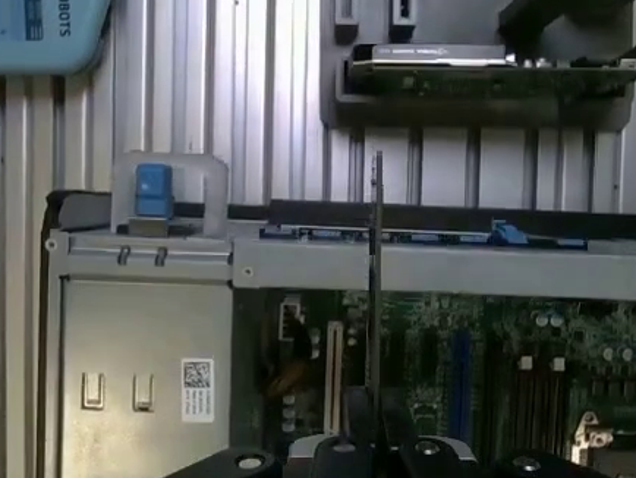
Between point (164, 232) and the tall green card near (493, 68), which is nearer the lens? Closer: point (164, 232)
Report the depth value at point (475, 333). Maybe 37 cm.
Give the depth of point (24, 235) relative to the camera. I'd say 39 cm.
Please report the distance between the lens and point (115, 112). Roughly 39 cm from the viewpoint.
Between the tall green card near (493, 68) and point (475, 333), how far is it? Straight line: 17 cm.
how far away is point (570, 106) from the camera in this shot 38 cm from the camera.
